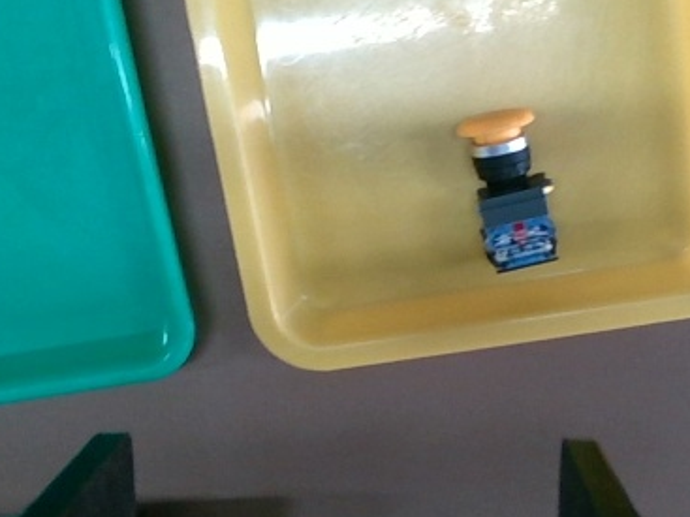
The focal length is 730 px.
1. From the yellow tray seen at <679, 21>, which vertical direction in the image leads to the orange button? Choose up or down.
(a) up
(b) down
b
2. If the robot picked up the yellow tray seen at <679, 21>, would it need to carry it left or right to reach the orange button?
(a) left
(b) right
a
3. Is the gripper's fingertip position past the orange button after moving 9 cm forward?
(a) No
(b) Yes
a
